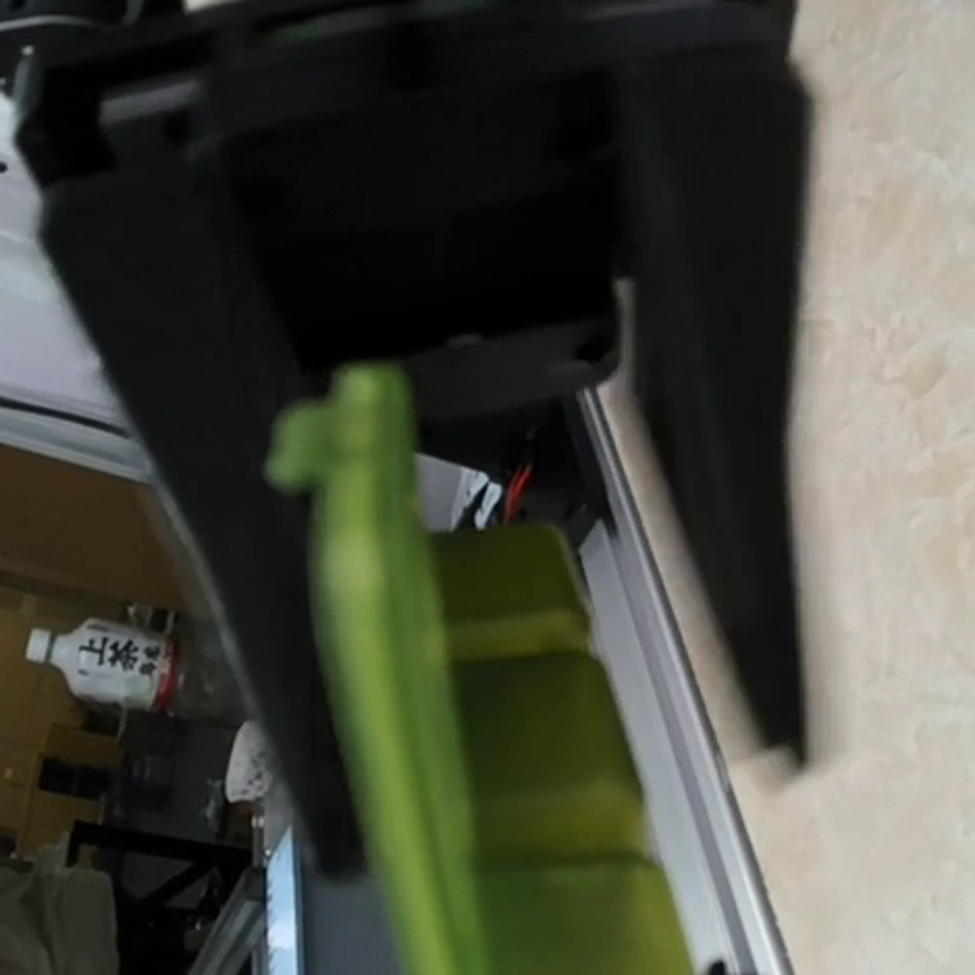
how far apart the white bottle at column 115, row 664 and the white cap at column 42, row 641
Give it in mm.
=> 70 millimetres
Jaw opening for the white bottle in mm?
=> 72 millimetres
